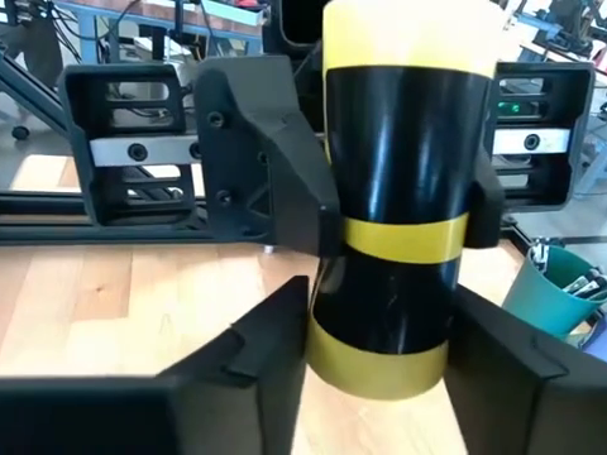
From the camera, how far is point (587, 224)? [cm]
~264.8cm.
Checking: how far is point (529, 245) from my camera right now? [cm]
~62.8cm.
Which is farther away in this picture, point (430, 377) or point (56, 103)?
Point (56, 103).
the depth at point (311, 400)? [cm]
~37.3cm.
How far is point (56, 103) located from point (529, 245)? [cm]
~64.6cm.
